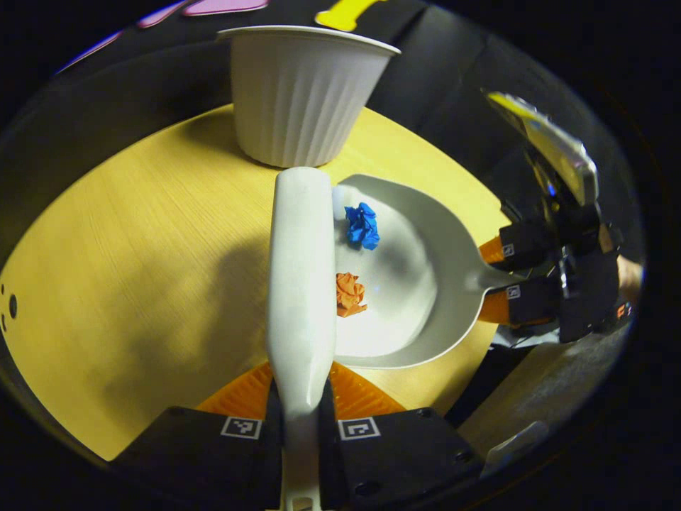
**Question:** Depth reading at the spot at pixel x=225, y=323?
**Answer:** 17.8 centimetres

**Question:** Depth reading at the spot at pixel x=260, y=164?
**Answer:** 27.0 centimetres

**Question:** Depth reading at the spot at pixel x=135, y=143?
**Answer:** 21.5 centimetres

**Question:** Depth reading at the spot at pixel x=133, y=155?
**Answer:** 20.6 centimetres

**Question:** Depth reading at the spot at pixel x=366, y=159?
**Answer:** 36.2 centimetres

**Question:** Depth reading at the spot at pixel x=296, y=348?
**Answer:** 9.2 centimetres

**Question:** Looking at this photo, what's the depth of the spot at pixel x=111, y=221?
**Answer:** 16.2 centimetres

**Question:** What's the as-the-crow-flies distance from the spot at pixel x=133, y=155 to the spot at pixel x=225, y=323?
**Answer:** 33.1 centimetres

